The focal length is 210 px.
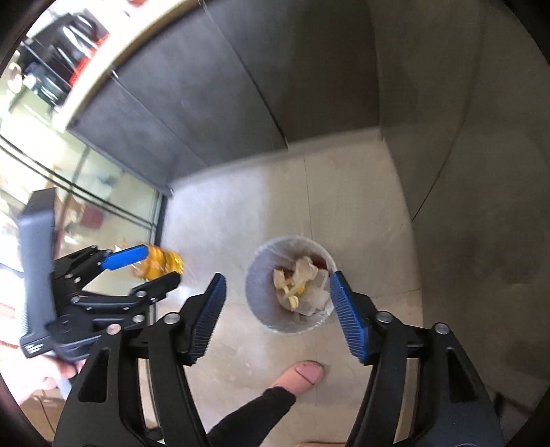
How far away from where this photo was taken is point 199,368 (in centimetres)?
67.4

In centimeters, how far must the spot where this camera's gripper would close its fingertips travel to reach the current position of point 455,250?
33.8

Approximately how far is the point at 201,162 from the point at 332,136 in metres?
0.533

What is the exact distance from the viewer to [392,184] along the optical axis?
24.99 inches

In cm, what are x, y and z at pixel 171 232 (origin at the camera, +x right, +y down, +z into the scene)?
(-53.8, 3.7, 96.8)

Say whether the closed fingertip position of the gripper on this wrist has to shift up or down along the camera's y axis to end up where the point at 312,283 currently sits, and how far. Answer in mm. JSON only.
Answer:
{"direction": "down", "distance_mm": 107}

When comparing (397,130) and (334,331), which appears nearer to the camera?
(397,130)

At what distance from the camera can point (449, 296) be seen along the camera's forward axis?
297mm

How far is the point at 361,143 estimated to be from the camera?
0.724 m

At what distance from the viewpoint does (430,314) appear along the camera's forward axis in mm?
406

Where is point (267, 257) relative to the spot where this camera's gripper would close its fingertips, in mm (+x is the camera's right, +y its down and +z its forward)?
(-28, 43, 383)

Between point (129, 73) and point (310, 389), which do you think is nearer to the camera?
point (129, 73)

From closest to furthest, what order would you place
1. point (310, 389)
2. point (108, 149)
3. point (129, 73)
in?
point (129, 73)
point (310, 389)
point (108, 149)

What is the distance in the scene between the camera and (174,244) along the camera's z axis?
0.929 metres

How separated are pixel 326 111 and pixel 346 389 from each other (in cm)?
86.9

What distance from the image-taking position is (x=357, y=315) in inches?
3.05

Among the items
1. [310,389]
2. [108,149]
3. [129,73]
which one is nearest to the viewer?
[129,73]

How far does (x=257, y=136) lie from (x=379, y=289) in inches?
25.14

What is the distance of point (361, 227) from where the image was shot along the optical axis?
0.636m

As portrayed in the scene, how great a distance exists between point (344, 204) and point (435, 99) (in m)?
0.486

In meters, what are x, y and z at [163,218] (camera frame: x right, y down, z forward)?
(-0.618, -0.034, 1.015)

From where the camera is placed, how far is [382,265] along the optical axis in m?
0.573

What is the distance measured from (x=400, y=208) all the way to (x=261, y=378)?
73.6 centimetres

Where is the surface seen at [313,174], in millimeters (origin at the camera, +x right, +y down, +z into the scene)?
(130, -187, 763)

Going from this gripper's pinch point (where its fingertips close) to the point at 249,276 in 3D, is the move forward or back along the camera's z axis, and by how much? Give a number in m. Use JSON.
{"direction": "forward", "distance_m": 0.365}

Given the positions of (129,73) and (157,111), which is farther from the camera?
(157,111)

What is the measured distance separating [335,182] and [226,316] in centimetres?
62.7
